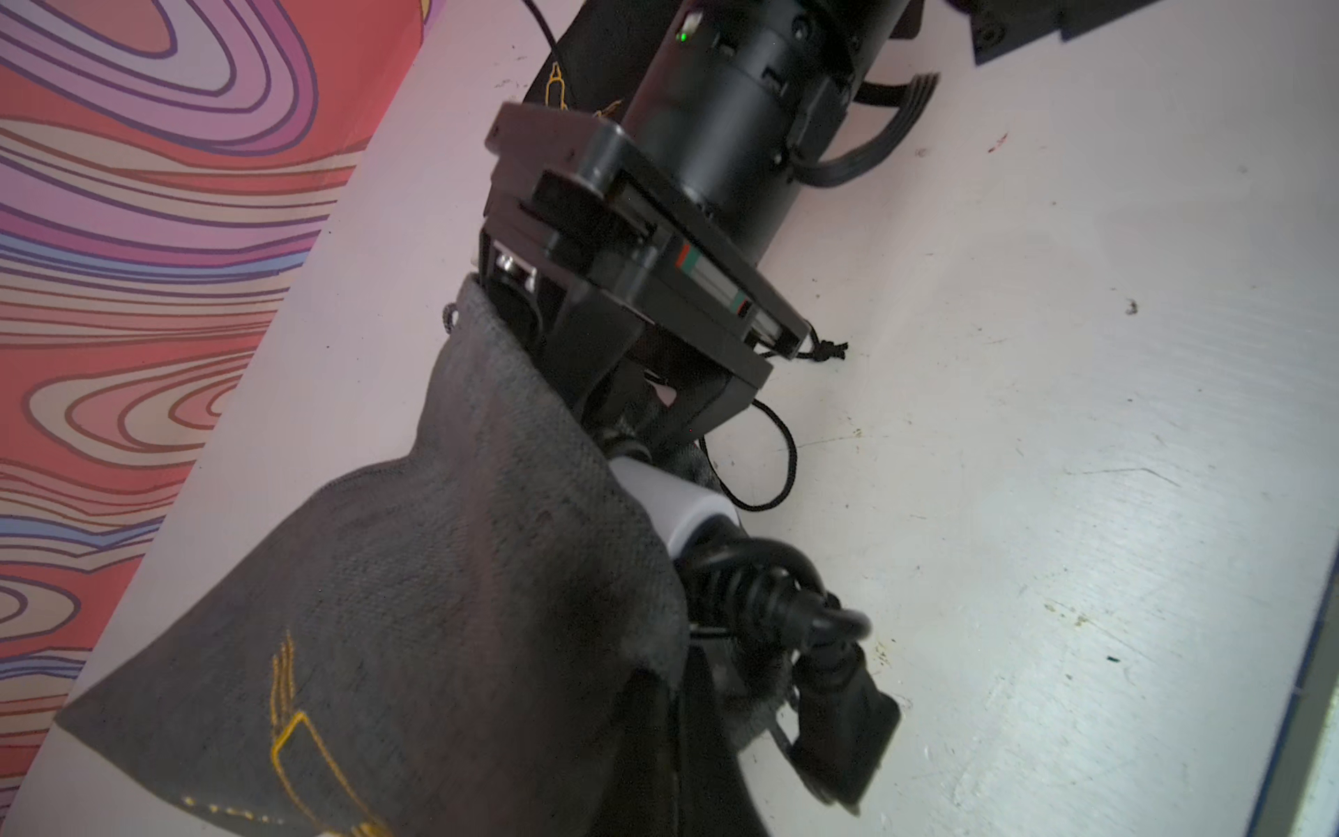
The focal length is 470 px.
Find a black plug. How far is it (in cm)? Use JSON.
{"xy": [848, 713], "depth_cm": 10.1}
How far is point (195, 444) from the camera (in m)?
0.48
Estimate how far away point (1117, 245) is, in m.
0.21
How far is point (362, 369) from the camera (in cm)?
39.4
